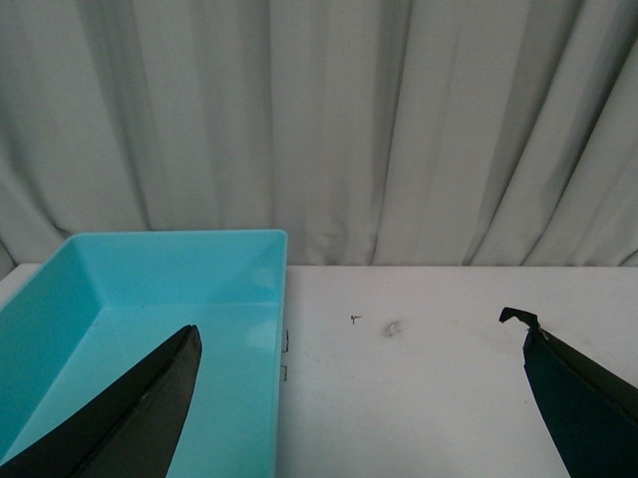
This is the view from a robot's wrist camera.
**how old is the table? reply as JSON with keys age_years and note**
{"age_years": null, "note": "can't tell the table's age from a photo"}

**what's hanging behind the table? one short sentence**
A grey curtain hangs behind the table.

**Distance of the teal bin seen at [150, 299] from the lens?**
48.1 cm.

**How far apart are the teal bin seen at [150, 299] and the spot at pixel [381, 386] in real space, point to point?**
29.0 cm.

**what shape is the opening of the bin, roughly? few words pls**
Roughly rectangular, with rounded corners

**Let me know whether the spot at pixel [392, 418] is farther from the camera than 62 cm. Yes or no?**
No.

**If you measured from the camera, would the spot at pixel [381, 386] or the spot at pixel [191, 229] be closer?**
The spot at pixel [381, 386].

